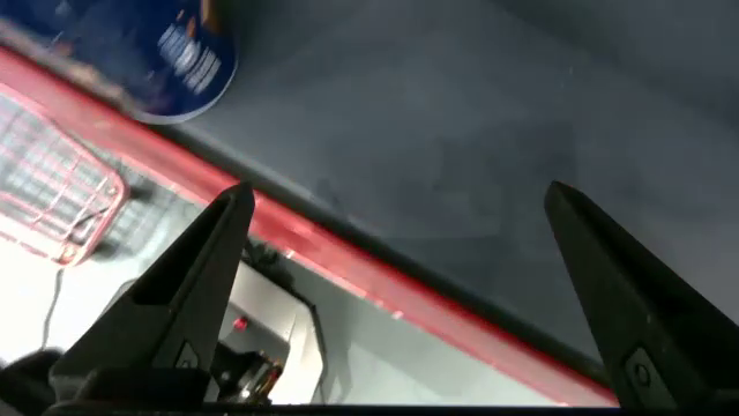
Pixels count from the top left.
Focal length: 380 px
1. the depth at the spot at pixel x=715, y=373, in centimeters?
Looks like 6.6 centimeters.
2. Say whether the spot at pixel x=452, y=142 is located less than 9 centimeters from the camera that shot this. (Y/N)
N
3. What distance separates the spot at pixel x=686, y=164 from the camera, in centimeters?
18.7 centimeters from the camera.
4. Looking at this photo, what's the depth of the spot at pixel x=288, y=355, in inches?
The spot at pixel x=288, y=355 sits about 36.5 inches away.
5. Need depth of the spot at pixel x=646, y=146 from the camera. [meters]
Its depth is about 0.188 meters.
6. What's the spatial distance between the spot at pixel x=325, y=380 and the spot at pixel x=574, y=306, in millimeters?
My estimate is 990 millimeters.
